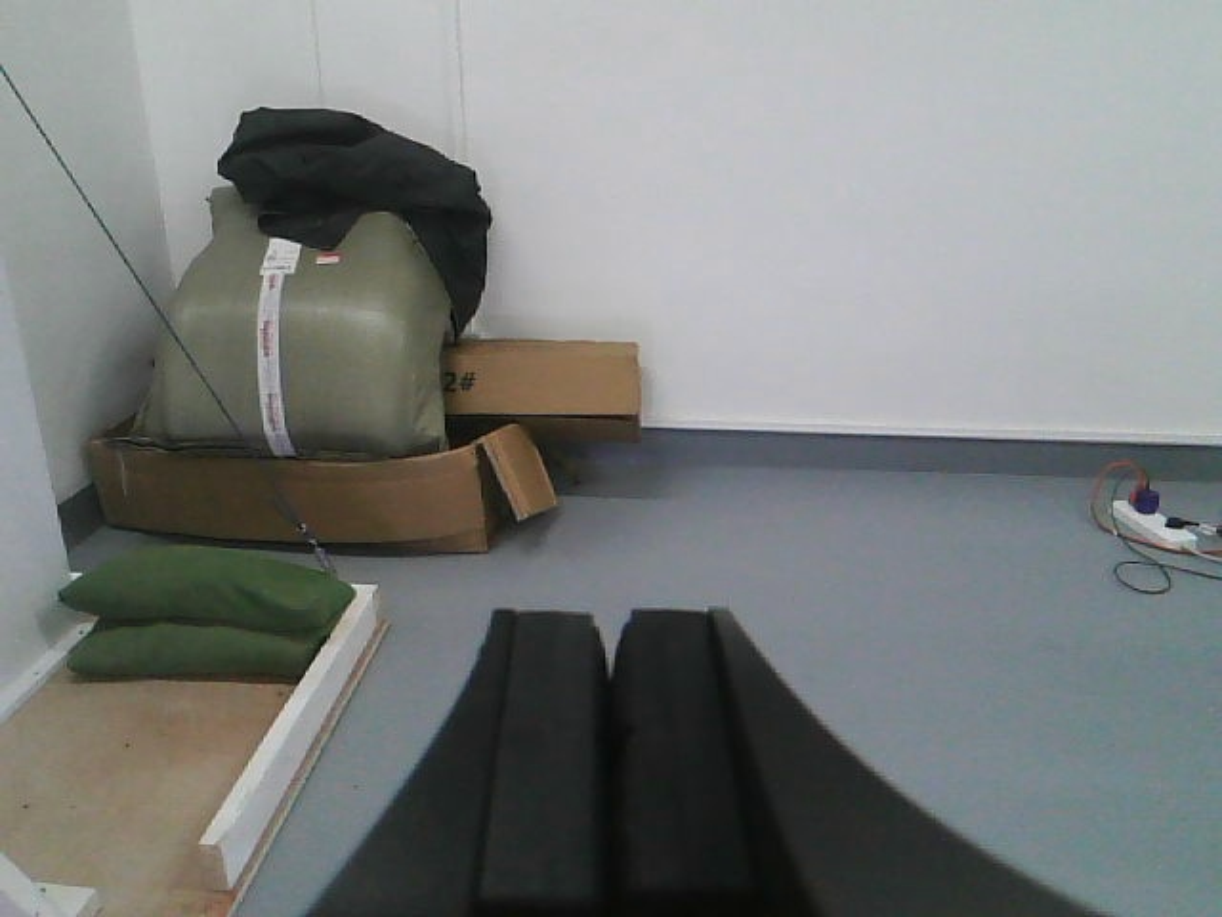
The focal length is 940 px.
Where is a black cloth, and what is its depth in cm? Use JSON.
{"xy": [316, 167], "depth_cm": 200.5}
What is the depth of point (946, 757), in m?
1.435
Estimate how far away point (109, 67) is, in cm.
214.5
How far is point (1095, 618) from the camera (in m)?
1.806
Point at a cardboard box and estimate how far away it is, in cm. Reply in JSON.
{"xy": [443, 501], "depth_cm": 196.0}
